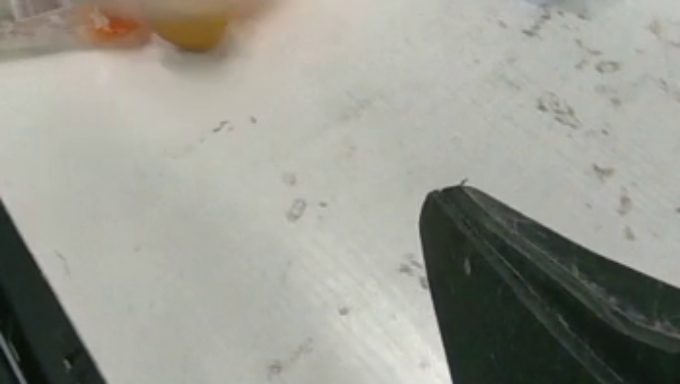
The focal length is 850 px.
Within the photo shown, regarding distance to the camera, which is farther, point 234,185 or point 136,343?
point 234,185

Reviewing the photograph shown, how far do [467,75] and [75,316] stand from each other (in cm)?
21.0

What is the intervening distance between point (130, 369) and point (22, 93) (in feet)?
0.58

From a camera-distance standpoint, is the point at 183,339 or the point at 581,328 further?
the point at 183,339

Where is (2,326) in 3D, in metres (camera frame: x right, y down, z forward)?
(-0.152, 0.061, 0.374)

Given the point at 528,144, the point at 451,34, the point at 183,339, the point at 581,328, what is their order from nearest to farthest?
the point at 581,328 → the point at 183,339 → the point at 528,144 → the point at 451,34

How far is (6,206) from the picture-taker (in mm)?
404

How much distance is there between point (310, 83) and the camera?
418 mm

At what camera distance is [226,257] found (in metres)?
0.38

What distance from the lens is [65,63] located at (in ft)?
1.48

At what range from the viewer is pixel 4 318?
1.229ft

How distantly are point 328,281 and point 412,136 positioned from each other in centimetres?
7.9

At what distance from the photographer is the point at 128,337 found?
360 millimetres

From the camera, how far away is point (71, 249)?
15.22 inches

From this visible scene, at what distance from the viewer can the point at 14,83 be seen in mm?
448

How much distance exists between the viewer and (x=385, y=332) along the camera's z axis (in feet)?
1.14

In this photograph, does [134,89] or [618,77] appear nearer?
[618,77]

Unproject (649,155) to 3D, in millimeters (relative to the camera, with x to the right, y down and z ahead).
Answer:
(125, -16, 373)

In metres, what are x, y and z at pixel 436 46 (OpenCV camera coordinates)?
(0.045, -0.071, 0.419)

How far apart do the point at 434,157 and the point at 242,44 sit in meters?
0.12

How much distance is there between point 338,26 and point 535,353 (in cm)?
34.3

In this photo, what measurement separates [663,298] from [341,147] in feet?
0.98

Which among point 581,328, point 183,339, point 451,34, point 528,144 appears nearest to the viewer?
point 581,328
